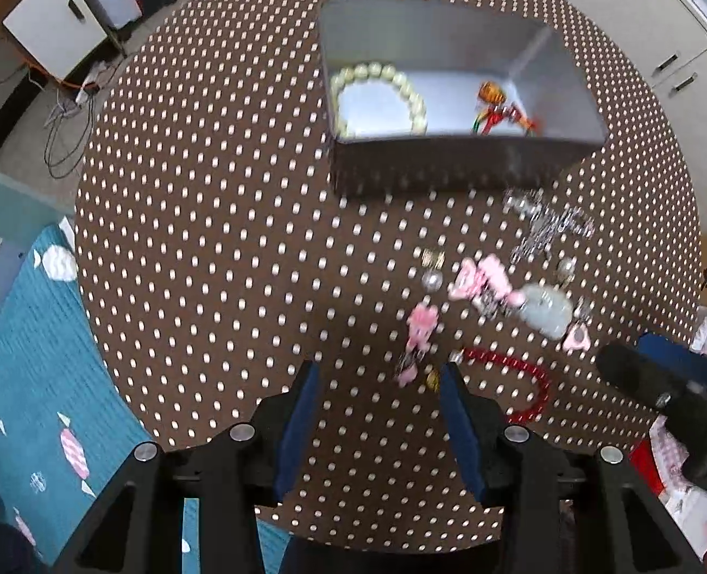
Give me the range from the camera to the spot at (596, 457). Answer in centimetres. 5.8 centimetres
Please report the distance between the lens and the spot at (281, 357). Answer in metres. 0.175 metres
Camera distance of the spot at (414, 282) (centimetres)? 18.3 centimetres
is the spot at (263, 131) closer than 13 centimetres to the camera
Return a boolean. False
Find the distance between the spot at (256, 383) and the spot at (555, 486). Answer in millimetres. 155 millimetres
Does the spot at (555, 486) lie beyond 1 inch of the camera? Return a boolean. True
